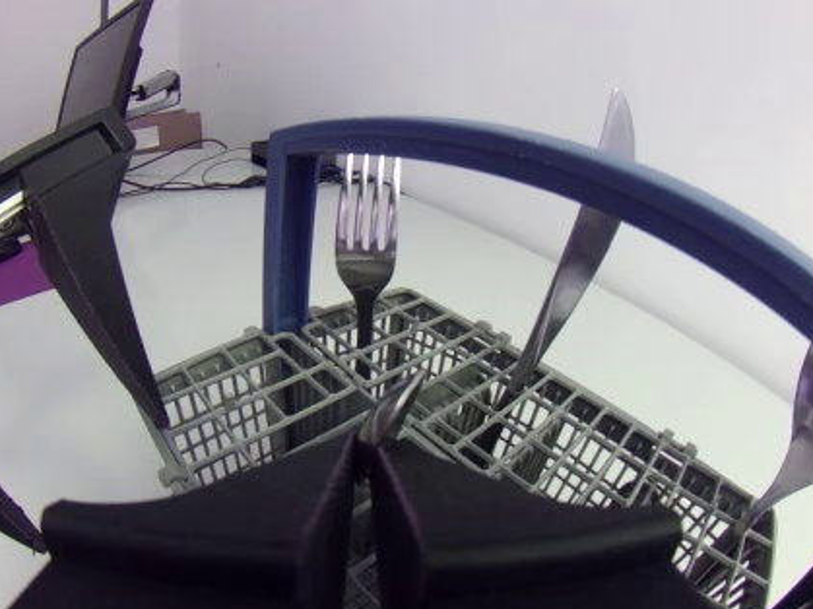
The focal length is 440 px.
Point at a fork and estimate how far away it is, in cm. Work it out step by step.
Position in the image: (361, 241)
Endpoints: (335, 264), (393, 267)
Size in pixels = sqrt((393 - 335)^2 + (267 - 264)^2) = 58 px
Physical size: about 2.2 cm
Depth = focal length * physical size / size in pixels = 440 * 2.2 / 58 = 16.7 cm
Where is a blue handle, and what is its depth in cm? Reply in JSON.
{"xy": [565, 167], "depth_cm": 6.5}
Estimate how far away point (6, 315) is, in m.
0.399
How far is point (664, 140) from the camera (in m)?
0.417
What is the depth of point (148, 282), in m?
0.481
